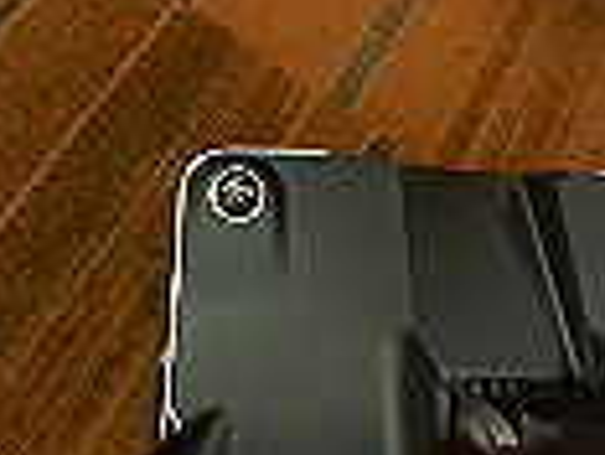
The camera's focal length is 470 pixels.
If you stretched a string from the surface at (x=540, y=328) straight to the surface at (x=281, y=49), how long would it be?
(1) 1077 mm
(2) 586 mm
(2) 586 mm
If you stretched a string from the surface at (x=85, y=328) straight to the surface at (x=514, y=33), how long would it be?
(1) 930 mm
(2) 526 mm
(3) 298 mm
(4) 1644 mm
(1) 930 mm
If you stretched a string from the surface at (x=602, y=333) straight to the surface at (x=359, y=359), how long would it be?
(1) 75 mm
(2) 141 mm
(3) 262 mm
(3) 262 mm
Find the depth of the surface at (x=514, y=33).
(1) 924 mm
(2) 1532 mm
(1) 924 mm
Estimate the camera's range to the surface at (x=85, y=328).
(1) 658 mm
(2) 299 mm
(1) 658 mm
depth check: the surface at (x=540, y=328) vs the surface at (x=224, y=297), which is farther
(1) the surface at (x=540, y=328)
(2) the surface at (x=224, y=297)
(1) the surface at (x=540, y=328)
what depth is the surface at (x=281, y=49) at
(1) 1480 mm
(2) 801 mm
(2) 801 mm
